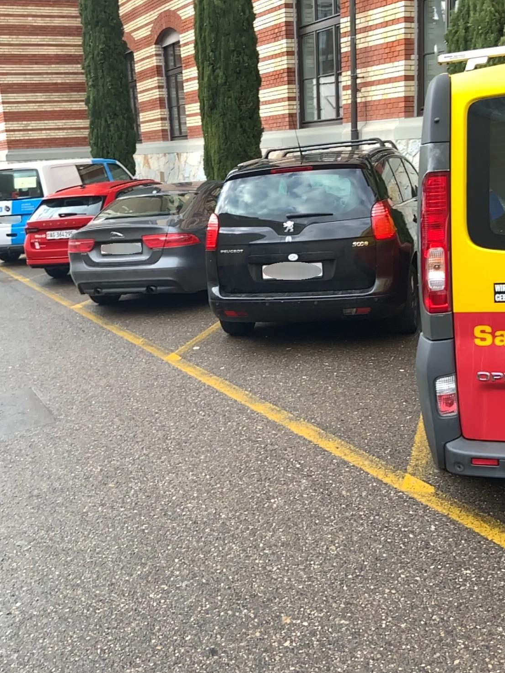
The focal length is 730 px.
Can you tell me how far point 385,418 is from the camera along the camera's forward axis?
14.4ft

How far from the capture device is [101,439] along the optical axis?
14.3 feet

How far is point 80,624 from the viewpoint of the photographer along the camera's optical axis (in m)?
2.65

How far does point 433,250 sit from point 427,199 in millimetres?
207

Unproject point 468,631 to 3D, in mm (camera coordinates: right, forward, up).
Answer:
(714, 2437, -976)

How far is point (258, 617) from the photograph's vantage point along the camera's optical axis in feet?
8.56

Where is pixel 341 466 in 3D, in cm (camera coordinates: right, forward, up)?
(46, 379, -67)

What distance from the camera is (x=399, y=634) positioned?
8.05 ft

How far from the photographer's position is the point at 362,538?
307 cm

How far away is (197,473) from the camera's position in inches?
152

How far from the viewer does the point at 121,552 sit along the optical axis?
313 centimetres

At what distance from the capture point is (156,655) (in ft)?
8.08

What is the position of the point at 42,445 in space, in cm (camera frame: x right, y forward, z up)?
(-124, 432, -65)

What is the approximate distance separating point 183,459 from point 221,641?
1598mm
